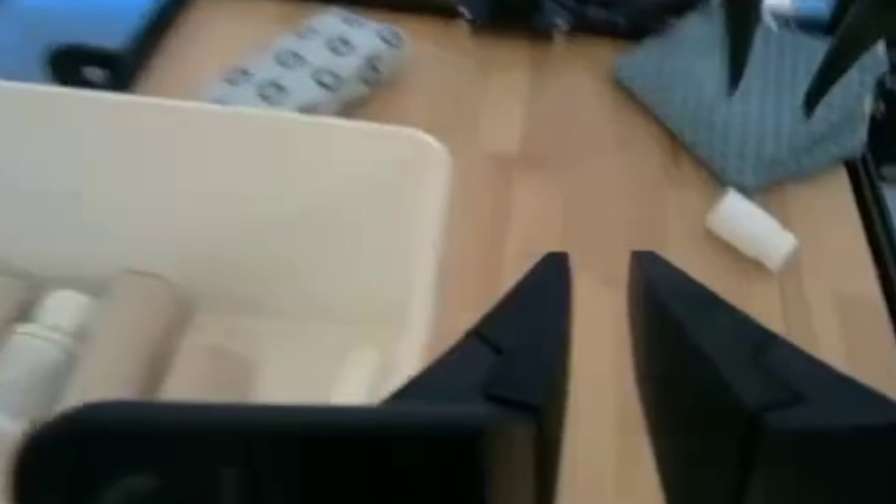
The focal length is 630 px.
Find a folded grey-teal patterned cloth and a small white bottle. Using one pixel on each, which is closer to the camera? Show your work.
Folded grey-teal patterned cloth: pixel (767, 99), depth ≈ 61.9 cm
Small white bottle: pixel (750, 228), depth ≈ 53.7 cm
Comparison: 53.7 < 61.9
Closer: small white bottle
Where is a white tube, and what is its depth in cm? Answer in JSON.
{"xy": [20, 369], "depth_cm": 39.0}
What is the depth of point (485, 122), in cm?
62.9
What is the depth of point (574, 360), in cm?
48.3
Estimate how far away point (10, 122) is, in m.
0.326
